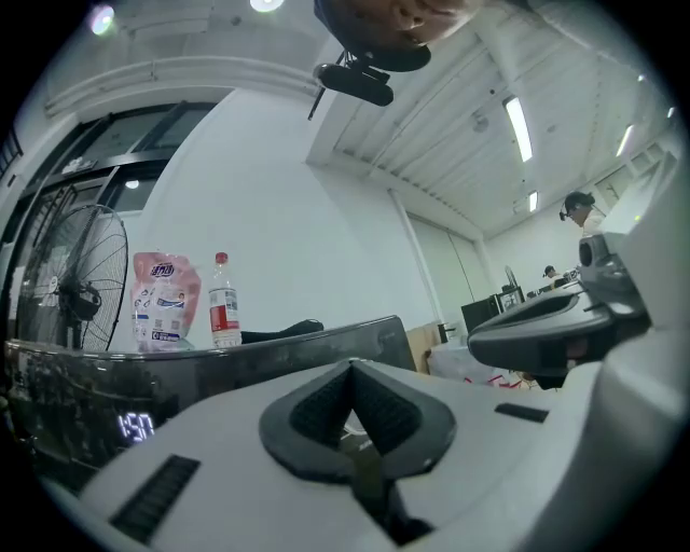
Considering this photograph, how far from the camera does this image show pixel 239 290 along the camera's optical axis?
0.741 metres

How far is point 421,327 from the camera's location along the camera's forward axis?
1.329m

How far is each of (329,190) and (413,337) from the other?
4.681 ft

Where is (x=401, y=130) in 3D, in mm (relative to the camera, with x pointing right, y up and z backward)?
(567, 1509, -1299)

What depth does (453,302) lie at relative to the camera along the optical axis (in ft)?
6.694

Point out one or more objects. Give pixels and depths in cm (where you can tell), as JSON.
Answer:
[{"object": "bottle", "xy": [221, 302], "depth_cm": 28.9}, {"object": "display", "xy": [137, 425]}, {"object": "pink pouch", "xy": [165, 302]}]

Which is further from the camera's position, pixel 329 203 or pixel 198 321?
pixel 329 203

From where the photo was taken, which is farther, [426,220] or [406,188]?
[426,220]

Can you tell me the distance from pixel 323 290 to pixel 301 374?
90.2 cm

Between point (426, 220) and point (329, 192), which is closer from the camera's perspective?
point (329, 192)

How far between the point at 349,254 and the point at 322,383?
1.115 metres

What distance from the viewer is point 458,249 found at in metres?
2.721

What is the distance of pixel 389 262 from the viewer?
1371mm

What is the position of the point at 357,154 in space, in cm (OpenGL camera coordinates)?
(11.9, 135.6, -155.6)

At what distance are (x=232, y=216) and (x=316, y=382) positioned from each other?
1.079m

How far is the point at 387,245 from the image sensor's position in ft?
4.686

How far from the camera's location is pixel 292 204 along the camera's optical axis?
1.056 m

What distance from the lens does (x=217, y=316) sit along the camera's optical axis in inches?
11.07
